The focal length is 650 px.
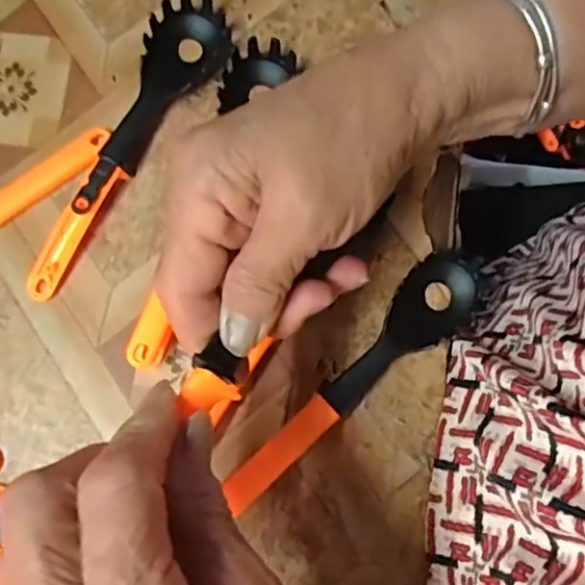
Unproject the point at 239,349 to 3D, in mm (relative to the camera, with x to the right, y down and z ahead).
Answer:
(-19, 20, 229)

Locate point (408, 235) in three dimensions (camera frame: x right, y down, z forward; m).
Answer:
(0.059, -0.029, 0.329)

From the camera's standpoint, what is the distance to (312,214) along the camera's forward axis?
20.0cm

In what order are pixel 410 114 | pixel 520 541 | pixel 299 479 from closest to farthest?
pixel 410 114
pixel 520 541
pixel 299 479

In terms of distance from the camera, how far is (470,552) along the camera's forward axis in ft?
0.91

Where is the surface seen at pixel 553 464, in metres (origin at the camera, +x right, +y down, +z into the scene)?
(0.097, 0.064, 0.241)

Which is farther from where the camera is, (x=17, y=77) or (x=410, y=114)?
(x=17, y=77)

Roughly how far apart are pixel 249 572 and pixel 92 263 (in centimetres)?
19.0

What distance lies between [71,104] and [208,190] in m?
0.17

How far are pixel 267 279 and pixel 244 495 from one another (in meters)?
0.12

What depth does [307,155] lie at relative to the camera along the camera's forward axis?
199 millimetres

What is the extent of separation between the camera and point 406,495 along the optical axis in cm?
30.2

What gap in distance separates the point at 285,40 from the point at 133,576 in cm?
28.1

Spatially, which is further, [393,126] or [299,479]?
[299,479]

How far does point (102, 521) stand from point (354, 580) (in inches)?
6.61

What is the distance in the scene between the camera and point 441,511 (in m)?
0.29

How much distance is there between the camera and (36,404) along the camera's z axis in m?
0.31

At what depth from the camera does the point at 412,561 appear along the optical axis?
0.29 metres

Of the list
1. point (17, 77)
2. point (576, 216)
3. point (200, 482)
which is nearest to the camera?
point (200, 482)

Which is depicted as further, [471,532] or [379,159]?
[471,532]

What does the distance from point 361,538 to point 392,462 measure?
0.121ft

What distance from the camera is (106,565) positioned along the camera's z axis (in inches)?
6.19

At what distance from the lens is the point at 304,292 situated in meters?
0.24
